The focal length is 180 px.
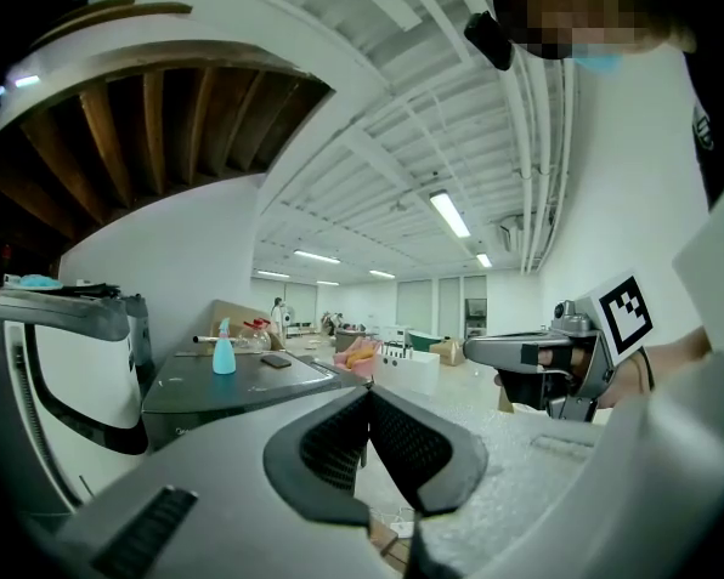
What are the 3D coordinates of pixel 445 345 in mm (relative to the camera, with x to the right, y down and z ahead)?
(2226, 1505, 4491)

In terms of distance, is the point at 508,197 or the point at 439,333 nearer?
the point at 508,197

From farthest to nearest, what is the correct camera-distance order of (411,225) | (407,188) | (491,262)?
(491,262), (411,225), (407,188)

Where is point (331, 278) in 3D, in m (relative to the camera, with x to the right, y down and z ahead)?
(-1.113, -0.394, 6.476)

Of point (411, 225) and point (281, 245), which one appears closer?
point (411, 225)

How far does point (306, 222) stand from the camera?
309.9cm

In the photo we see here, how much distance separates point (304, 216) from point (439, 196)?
2.23m

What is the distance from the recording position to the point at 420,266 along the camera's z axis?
534.4 cm

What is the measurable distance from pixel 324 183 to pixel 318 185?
0.291 feet

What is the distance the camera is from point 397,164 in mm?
1693

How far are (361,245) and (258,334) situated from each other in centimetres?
349.8

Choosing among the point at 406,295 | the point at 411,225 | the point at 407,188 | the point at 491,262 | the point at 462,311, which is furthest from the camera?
the point at 406,295

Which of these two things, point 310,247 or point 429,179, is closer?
point 429,179

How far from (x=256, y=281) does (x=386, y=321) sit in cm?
473.8

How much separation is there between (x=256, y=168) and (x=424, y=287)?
205.95 inches

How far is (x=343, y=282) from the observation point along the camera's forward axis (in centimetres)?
671.3

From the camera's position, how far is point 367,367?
9.886 ft

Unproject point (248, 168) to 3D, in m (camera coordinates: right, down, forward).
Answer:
(-1.156, -1.230, 1.486)

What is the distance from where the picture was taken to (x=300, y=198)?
2.53m

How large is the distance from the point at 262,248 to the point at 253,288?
2.07 meters

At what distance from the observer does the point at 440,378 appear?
3.67 m

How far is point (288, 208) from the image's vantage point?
271.9cm

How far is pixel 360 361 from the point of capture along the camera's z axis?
2.94 meters
